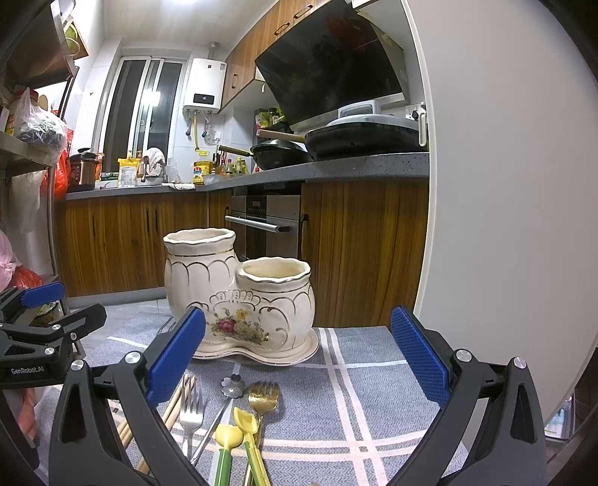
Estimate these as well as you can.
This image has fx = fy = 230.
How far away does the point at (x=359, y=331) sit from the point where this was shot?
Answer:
32.6 centimeters from the camera.
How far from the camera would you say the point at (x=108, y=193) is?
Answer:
Somewhere near 107.1 centimeters.
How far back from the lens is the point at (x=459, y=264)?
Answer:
The point at (x=459, y=264) sits about 22.9 centimeters away.
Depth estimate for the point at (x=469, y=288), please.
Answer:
About 21.4 centimeters.
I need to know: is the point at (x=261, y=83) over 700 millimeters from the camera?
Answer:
yes
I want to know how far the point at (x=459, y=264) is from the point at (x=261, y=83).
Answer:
Just about 163.4 centimeters.
